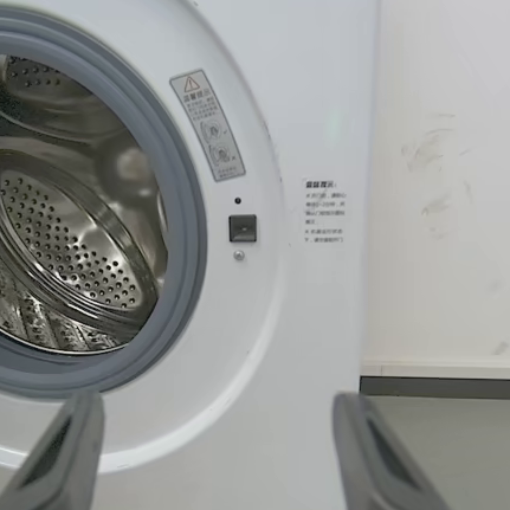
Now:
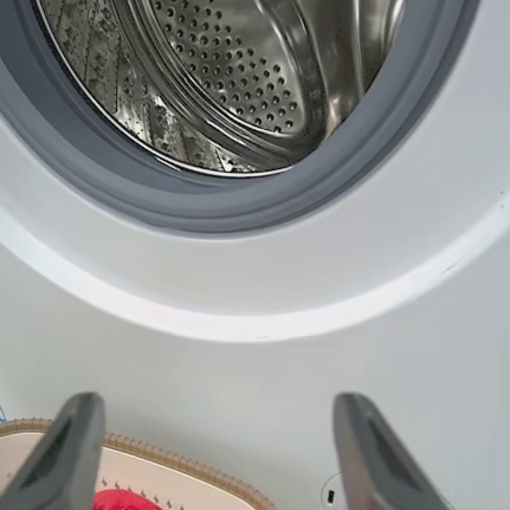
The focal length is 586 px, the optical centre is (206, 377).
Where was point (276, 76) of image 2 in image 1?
[115, 268]
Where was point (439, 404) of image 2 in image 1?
[250, 492]
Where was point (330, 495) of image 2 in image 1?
out of view
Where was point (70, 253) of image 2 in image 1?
out of view
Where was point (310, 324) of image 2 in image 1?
[153, 451]
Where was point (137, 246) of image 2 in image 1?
[20, 414]
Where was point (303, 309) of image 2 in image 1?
[147, 441]
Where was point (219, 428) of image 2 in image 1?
out of view
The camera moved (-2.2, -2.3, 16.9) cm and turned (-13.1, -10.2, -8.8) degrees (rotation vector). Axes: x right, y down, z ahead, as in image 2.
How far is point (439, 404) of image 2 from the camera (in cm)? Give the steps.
Match in image 1: (250, 492)
Lens distortion: small
With the camera's turn undone = (250, 492) rotated by (13.1, 10.2, 8.8) degrees = (347, 372)
Parallax in x = 347 − 439 = -92 px
Pixels from centre = 347 − 206 = 141 px
Depth = (focal length × move right − pixels from centre × move ahead) ÷ parallax = (586 × (-2.2) − 141 × 16.9) ÷ (-92) = (-1289.2 − 2382.9) ÷ (-92) = -3672.1 ÷ (-92) = 39.9 cm
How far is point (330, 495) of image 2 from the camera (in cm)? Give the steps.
Match in image 1: out of view, so can't triangulate
Estimated depth ≈ 50.6 cm
